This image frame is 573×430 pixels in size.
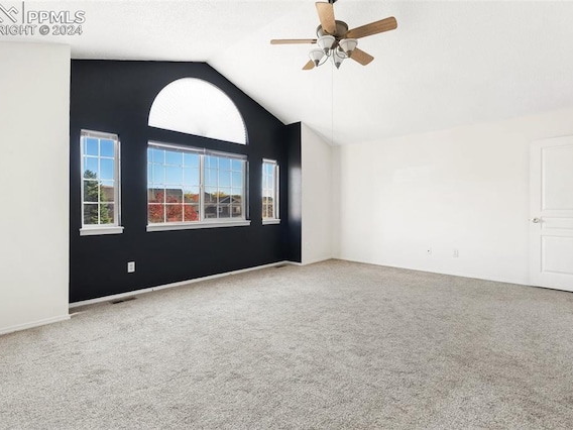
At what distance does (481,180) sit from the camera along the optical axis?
468 cm

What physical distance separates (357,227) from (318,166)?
1412 mm

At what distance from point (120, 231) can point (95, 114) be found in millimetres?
1361

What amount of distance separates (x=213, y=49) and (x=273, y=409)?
4105 millimetres

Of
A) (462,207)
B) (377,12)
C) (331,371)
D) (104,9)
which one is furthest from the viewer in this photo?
(462,207)

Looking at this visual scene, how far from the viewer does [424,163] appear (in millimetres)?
5249

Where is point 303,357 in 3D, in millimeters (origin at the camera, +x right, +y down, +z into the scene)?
(119, 1024, 2256)

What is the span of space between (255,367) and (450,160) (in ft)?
14.5

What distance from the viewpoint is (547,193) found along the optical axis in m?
4.15

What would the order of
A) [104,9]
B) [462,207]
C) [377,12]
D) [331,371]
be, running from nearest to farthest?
[331,371], [104,9], [377,12], [462,207]

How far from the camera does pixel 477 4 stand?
295 cm

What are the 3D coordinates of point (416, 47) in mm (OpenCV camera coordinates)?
(1458, -1878, 3562)

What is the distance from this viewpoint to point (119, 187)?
375cm

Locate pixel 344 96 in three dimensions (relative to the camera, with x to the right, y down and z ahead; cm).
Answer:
(87, -177, 472)

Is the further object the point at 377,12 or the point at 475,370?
the point at 377,12

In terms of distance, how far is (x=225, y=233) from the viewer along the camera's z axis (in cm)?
488

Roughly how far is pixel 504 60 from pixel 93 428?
15.5ft

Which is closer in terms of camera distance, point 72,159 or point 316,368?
point 316,368

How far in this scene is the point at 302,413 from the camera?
5.43ft

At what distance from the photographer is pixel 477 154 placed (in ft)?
15.5

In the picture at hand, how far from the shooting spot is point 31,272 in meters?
2.80

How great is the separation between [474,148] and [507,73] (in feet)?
4.31

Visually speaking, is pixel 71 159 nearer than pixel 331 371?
No
